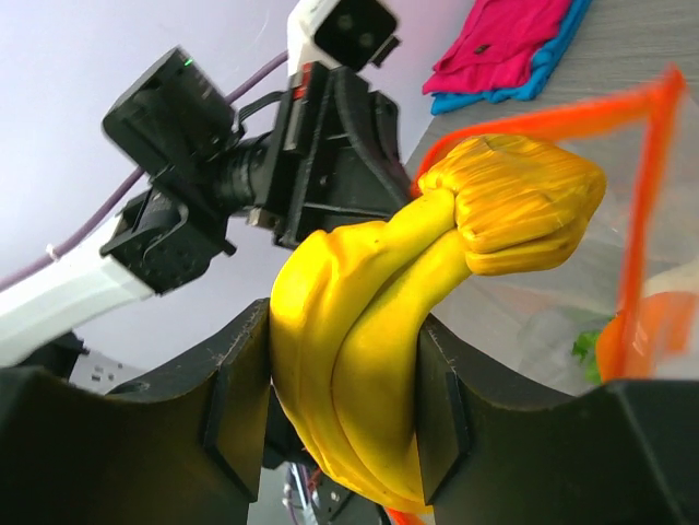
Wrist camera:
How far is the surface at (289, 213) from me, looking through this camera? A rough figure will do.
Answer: 23 cm
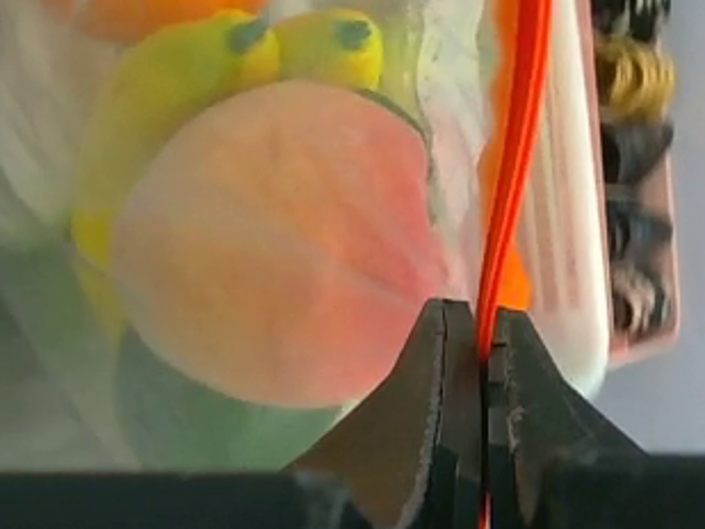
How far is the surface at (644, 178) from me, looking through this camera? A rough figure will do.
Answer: 71 cm
